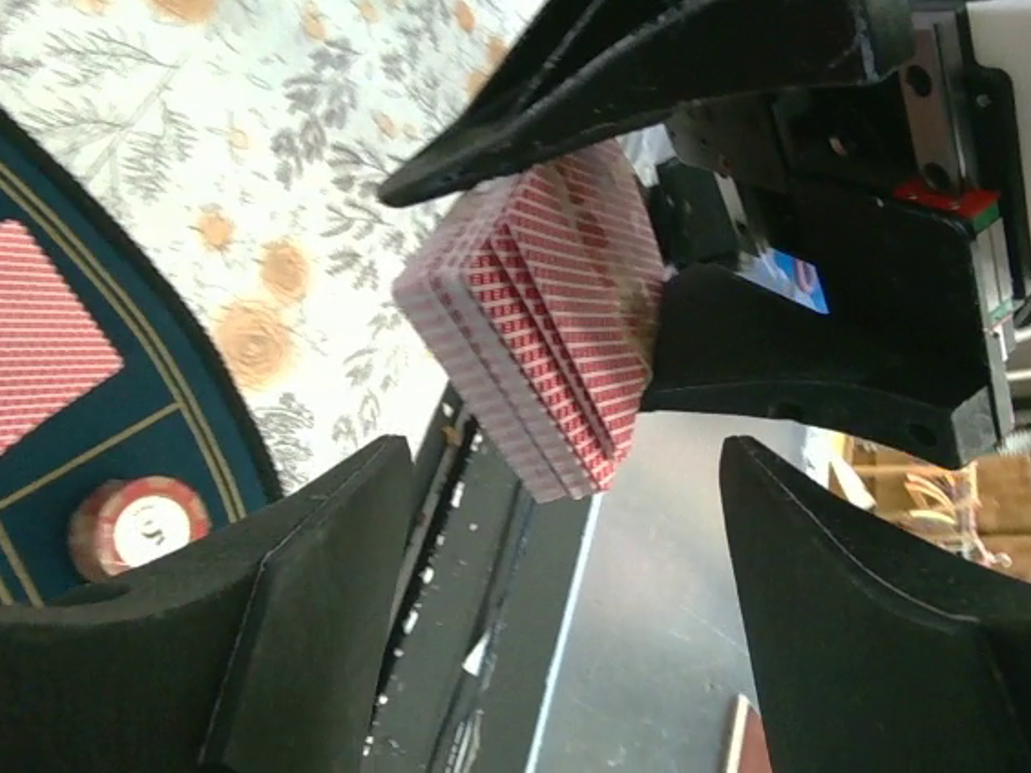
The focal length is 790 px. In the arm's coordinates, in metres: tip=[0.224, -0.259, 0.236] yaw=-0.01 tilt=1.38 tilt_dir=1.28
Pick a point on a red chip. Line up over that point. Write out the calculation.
Red chip: at (139, 518)
Going straight down, the gripper lands at: (568, 442)
Offset right in the picture ≈ 0.022 m, after correcting for the viewing angle (in raw pixels, the point is left of the landing spot)
Offset up in the picture ≈ 0.004 m
Picture right, in the arm's axes = (cos(yaw), sin(yaw)) = (cos(-0.01), sin(-0.01)) = (1.000, -0.010)
Picture up, in the arm's axes = (-sin(yaw), cos(yaw)) = (0.010, 1.000)
Move = offset right × picture right + offset up × picture up = 0.022 × (1.000, -0.010) + 0.004 × (0.010, 1.000) = (0.022, 0.004) m
New position = tip + move = (0.224, -0.259) + (0.022, 0.004) = (0.246, -0.255) m
Length of the move = √(0.022² + 0.004²) = 0.022 m
Lined up already (within 0.02 m)? 0.022 ≥ 0.02, so no
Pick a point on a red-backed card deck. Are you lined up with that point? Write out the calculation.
Red-backed card deck: at (530, 281)
Going straight down, the gripper lands at: (568, 442)
Offset right in the picture ≈ -0.006 m
Offset up in the picture ≈ 0.033 m
Picture right, in the arm's axes = (cos(yaw), sin(yaw)) = (cos(-0.01), sin(-0.01)) = (1.000, -0.010)
Picture up, in the arm's axes = (-sin(yaw), cos(yaw)) = (0.010, 1.000)
Move = offset right × picture right + offset up × picture up = -0.006 × (1.000, -0.010) + 0.033 × (0.010, 1.000) = (-0.006, 0.033) m
New position = tip + move = (0.224, -0.259) + (-0.006, 0.033) = (0.218, -0.226) m
Length of the move = √((-0.006)² + 0.033²) = 0.034 m
Lined up (within 0.02 m)? 0.034 ≥ 0.02, so no
